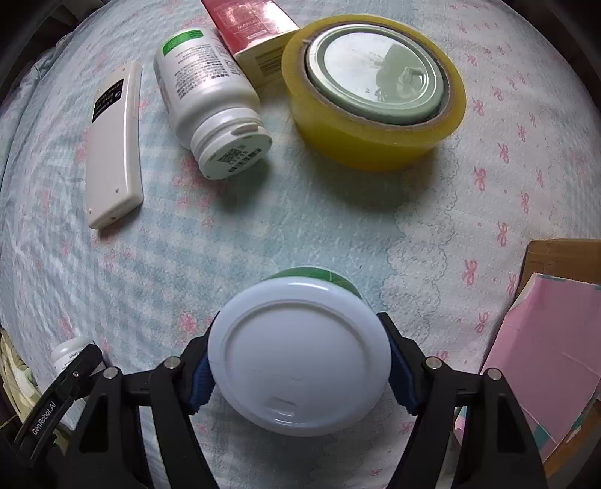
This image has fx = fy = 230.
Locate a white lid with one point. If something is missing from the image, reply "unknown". (299, 356)
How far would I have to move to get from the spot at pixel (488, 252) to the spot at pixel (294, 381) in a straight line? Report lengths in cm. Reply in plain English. Measured point to point, the spot at pixel (488, 252) and the spot at pixel (294, 381) are 13.2 cm apart.
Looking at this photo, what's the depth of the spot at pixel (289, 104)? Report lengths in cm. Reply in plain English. The z-distance from the camera to the spot at pixel (289, 104) is 12.0 cm.
